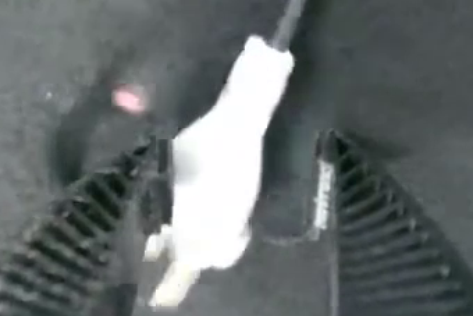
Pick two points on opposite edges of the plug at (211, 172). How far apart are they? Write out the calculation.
Actual size ≈ 1.7 cm
Edge pixels: (173, 162), (260, 185)
Size in the image = √((260 - 173)² + (185 - 162)²) = 90 px
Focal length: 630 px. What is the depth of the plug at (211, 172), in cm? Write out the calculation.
Depth = focal length × actual size / size in the image = 630 × 1.7 / 90 = 11.9 cm
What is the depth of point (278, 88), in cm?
11.5
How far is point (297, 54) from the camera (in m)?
0.116
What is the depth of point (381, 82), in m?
0.117
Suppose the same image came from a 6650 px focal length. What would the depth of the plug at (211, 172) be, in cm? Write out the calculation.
Depth = focal length × actual size / size in the image = 6650 × 1.7 / 90 = 125.6 cm
